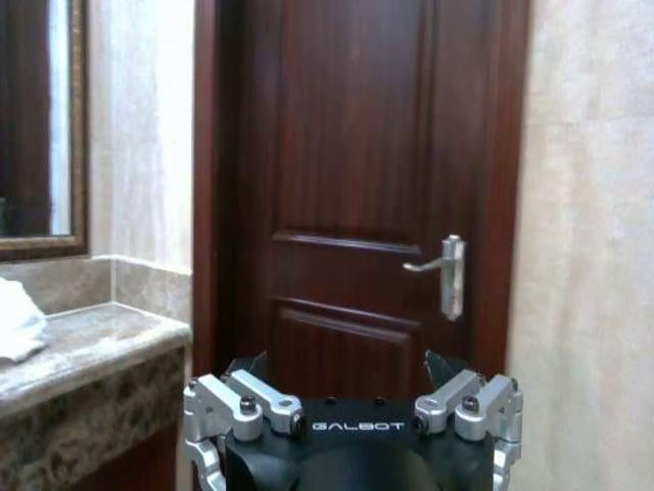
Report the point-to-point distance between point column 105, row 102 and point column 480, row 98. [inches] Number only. 44.7
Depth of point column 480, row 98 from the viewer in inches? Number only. 28.9
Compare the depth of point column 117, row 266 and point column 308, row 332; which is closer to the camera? point column 308, row 332
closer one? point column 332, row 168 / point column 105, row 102 point column 332, row 168
